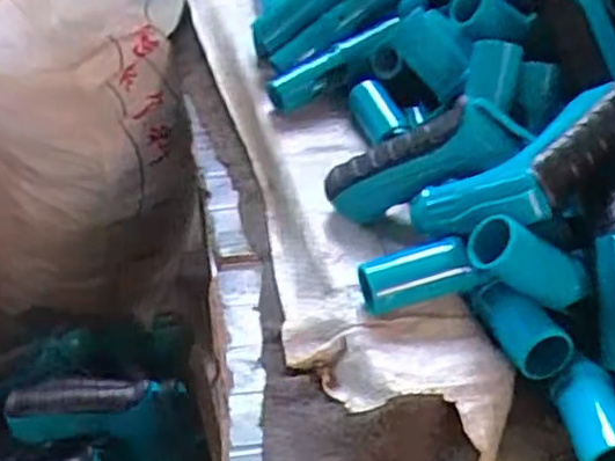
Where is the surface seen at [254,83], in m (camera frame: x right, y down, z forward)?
(-0.043, -0.117, 0.607)

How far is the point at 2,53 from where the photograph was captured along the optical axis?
57.6 centimetres

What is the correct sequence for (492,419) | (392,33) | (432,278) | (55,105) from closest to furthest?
(492,419)
(432,278)
(392,33)
(55,105)

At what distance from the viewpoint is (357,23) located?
59.9 cm

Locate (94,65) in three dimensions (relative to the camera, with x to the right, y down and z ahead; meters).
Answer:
(-0.185, -0.144, 0.658)

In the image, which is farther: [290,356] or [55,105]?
[55,105]

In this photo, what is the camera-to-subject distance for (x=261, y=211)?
0.55 meters

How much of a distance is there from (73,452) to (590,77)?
44.6 cm

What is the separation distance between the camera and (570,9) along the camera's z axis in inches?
17.60

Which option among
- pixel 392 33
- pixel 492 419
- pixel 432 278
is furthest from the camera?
pixel 392 33

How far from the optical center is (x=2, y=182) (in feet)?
2.63

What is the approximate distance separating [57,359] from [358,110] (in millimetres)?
324

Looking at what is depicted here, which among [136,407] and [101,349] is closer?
[136,407]

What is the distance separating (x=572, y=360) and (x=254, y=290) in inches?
7.84

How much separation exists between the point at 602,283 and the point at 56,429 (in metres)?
0.40

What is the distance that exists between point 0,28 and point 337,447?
1.276 ft

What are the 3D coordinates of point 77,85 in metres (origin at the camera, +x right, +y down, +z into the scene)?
(-0.202, -0.128, 0.664)

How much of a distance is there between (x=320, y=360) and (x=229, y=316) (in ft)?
0.26

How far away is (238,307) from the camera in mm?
487

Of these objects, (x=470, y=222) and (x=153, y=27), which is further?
(x=153, y=27)

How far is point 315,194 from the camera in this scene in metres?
0.55

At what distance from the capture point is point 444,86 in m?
0.50

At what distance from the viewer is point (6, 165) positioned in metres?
0.78
